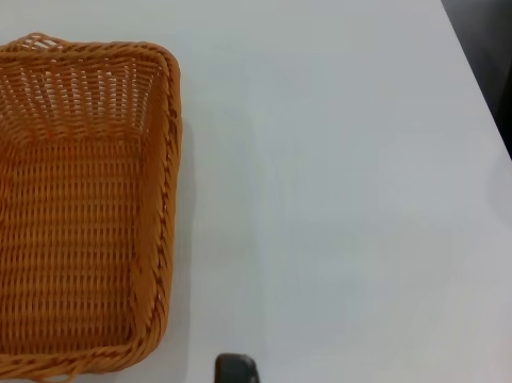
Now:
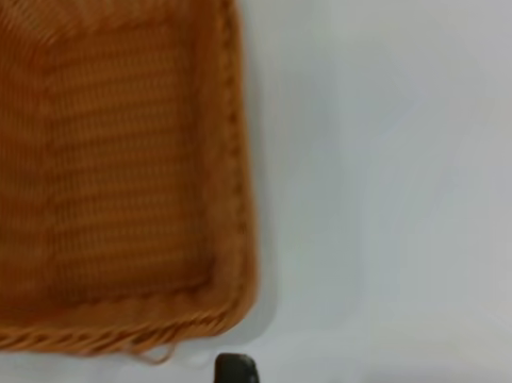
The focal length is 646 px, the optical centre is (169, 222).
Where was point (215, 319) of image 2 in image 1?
[120, 354]
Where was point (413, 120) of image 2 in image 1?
[321, 237]
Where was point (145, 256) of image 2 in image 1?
[70, 324]
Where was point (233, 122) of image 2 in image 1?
[164, 201]
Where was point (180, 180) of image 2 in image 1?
[114, 262]
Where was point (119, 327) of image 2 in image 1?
[30, 355]
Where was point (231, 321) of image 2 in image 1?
[134, 358]
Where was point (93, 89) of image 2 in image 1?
[51, 181]
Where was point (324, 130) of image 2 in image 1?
[245, 235]
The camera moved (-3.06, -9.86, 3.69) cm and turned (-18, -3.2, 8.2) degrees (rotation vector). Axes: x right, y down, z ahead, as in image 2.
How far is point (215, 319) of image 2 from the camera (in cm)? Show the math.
Same point in image 1: (120, 354)
Lens distortion: small
With the camera's turn undone = (120, 354) rotated by (18, 3.2, -8.2) degrees = (161, 152)
Parallax in y = 152 - 319 = -167 px
Pixels from centre = 152 - 222 = -70 px
Depth = (focal length * move down - pixels from centre * move ahead) / parallax = (646 * (-9.86) - (-70) * 3.69) / (-167) = (-6369.56 - (-258.3)) / (-167) = -6111.26 / (-167) = 36.6 cm
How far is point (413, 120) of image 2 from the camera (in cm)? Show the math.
Same point in image 1: (321, 237)
Lens distortion: small
With the camera's turn undone = (321, 237) rotated by (18, 3.2, -8.2) degrees = (354, 1)
Parallax in y = 1 - 120 = -119 px
Pixels from centre = 1 - 222 = -221 px
Depth = (focal length * move down - pixels from centre * move ahead) / parallax = (646 * (-9.86) - (-221) * 3.69) / (-119) = (-6369.56 - (-815.49)) / (-119) = -5554.07 / (-119) = 46.7 cm
